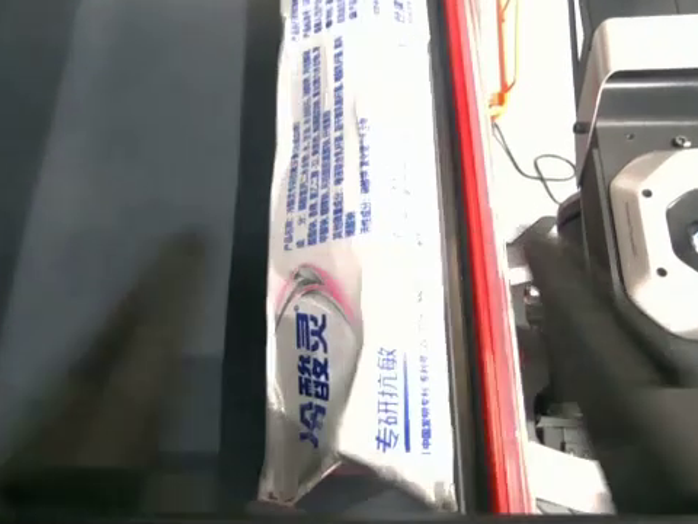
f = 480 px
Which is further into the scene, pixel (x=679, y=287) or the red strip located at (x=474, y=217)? Pixel (x=679, y=287).
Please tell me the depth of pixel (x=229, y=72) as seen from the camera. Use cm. Around 18.5 cm.
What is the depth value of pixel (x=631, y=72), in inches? Around 14.4 in.
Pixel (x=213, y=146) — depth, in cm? Around 17.3 cm.
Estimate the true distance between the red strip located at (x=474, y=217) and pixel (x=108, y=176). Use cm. Around 12.9 cm.
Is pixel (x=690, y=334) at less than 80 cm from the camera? Yes.
